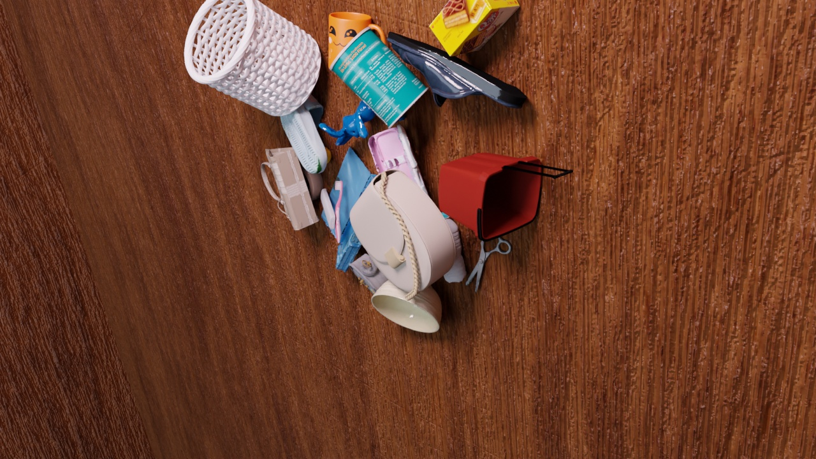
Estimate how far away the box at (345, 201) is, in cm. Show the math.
Edges: (357, 154), (335, 267)
Real size across the view ~ 25.1 cm
Size in pixels = sqrt((357 - 335)**2 + (267 - 154)**2) = 115 px
Focal length ~ 580 px
Distance from the camera = focal length * real size / size in pixels = 580 * 25.1 / 115 = 126.6 cm
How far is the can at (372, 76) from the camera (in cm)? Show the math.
Edges: (346, 45), (410, 107)
Real size across the view ~ 15.6 cm
Size in pixels = sqrt((410 - 346)**2 + (107 - 45)**2) = 89 px
Distance from the camera = focal length * real size / size in pixels = 580 * 15.6 / 89 = 101.7 cm
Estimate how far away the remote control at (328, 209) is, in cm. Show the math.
Edges: (323, 188), (333, 230)
Real size across the view ~ 9.5 cm
Size in pixels = sqrt((333 - 323)**2 + (230 - 188)**2) = 43 px
Distance from the camera = focal length * real size / size in pixels = 580 * 9.5 / 43 = 128.1 cm
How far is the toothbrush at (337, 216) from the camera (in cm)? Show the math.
Edges: (338, 180), (338, 243)
Real size across the view ~ 13.5 cm
Size in pixels = 243 - 180 = 63 px
Distance from the camera = focal length * real size / size in pixels = 580 * 13.5 / 63 = 124.3 cm
